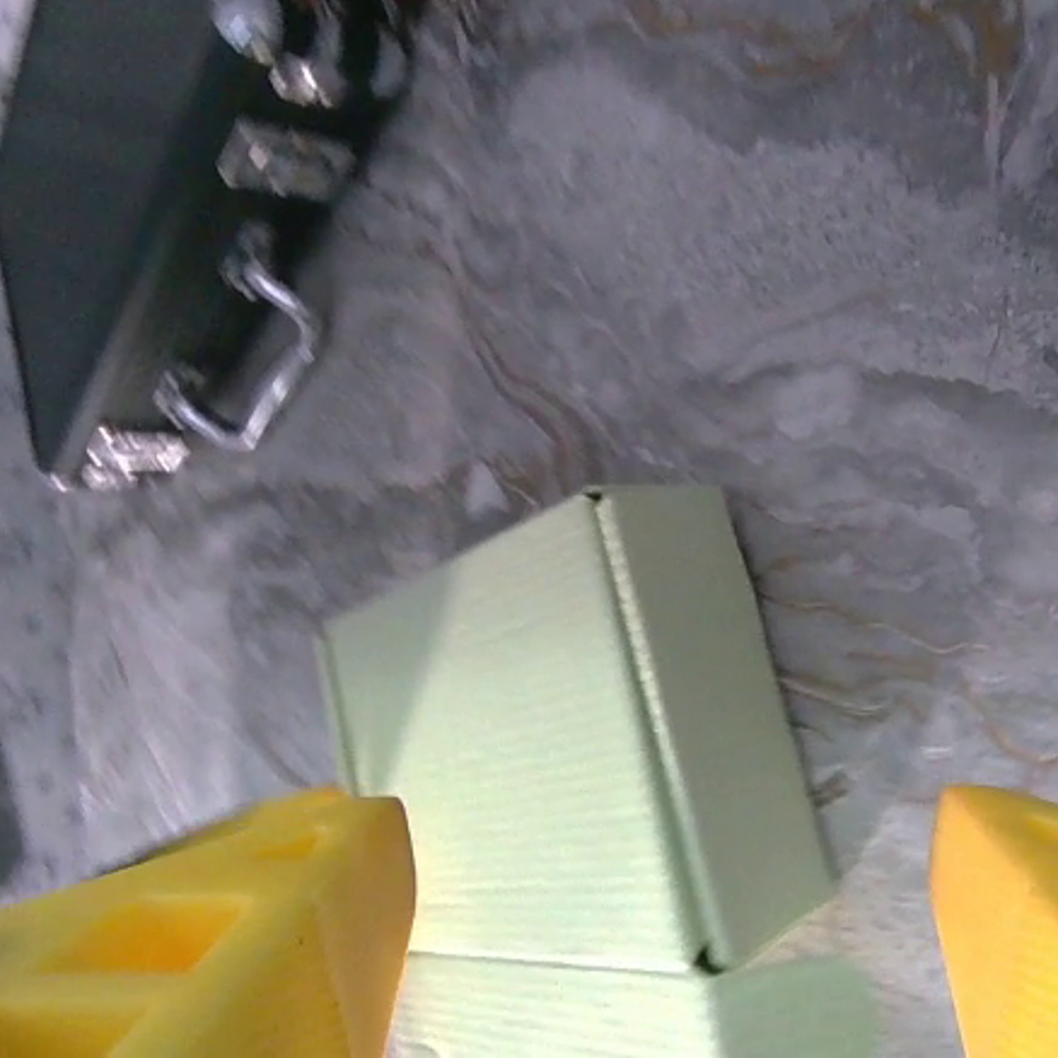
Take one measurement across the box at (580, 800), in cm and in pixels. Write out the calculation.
Physical size ≈ 9.9 cm
Edges: (507, 534), (627, 967)
Size in pixels = sqrt((627 - 507)^2 + (967 - 534)^2) = 449 px
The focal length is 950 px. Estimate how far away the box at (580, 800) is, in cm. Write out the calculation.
Depth = focal length * physical size / size in pixels = 950 * 9.9 / 449 = 20.9 cm
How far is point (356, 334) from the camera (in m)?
0.368
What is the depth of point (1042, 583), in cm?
18.3
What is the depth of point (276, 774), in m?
0.430
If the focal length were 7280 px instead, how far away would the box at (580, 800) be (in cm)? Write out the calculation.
Depth = focal length * physical size / size in pixels = 7280 * 9.9 / 449 = 160.5 cm
